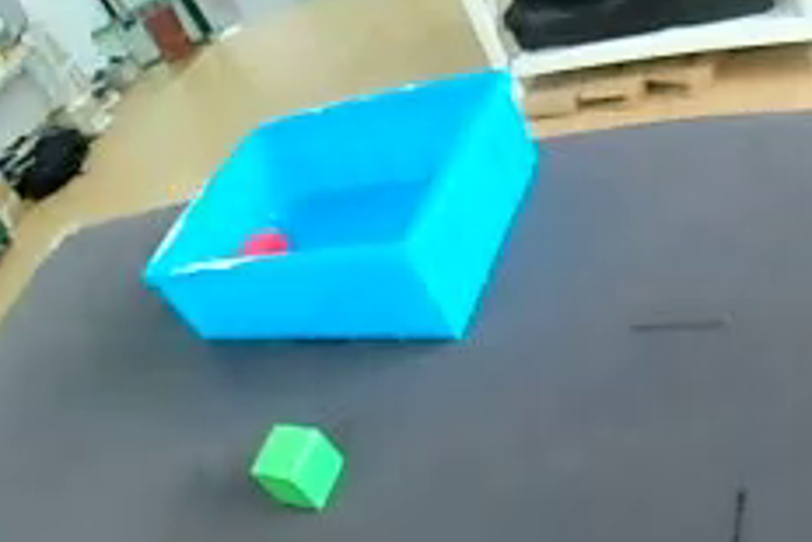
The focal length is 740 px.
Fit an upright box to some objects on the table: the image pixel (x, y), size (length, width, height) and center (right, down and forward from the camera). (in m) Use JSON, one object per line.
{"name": "green cube", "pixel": [299, 466], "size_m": [0.036, 0.033, 0.027], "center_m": [-0.053, 0.101, 0.364]}

